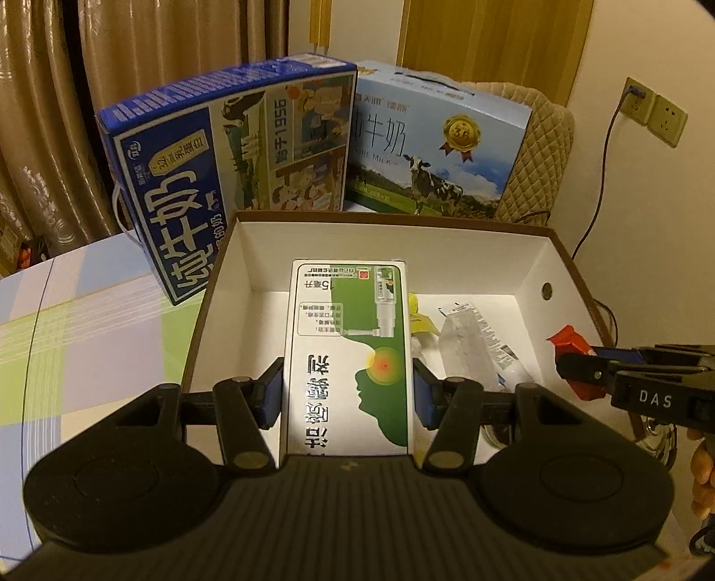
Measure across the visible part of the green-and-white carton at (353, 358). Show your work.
Real span: about 5.3 cm
Opposite edges: (284, 358), (411, 359)
Apparent span = sqrt((411 - 284)^2 + (359 - 358)^2) = 127 px
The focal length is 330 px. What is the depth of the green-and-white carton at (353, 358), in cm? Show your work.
Depth = focal length * real span / apparent span = 330 * 5.3 / 127 = 13.8 cm
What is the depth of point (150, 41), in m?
0.78
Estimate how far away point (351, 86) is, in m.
0.34
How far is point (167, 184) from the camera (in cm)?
26.3
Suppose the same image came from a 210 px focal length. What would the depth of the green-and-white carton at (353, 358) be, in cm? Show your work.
Depth = focal length * real span / apparent span = 210 * 5.3 / 127 = 8.8 cm
